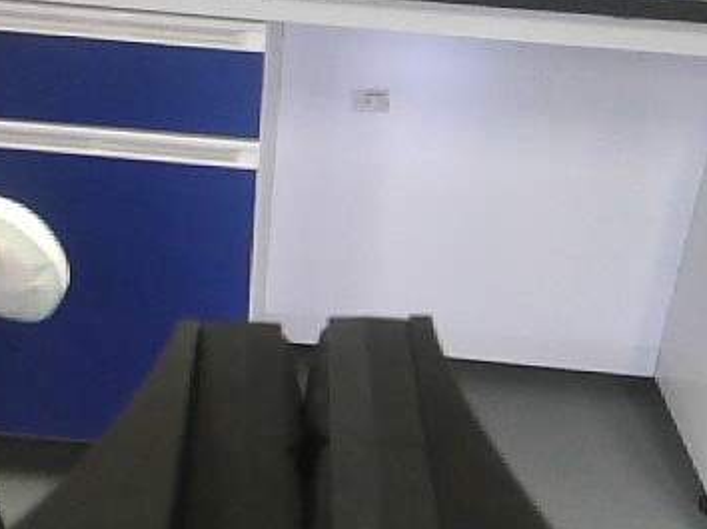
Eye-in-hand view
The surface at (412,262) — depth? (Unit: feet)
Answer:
I'd estimate 5.3 ft.
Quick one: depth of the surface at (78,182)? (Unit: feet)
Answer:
The surface at (78,182) sits about 3.8 ft away.
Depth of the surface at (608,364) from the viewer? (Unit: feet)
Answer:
Roughly 5.6 ft from the viewpoint.
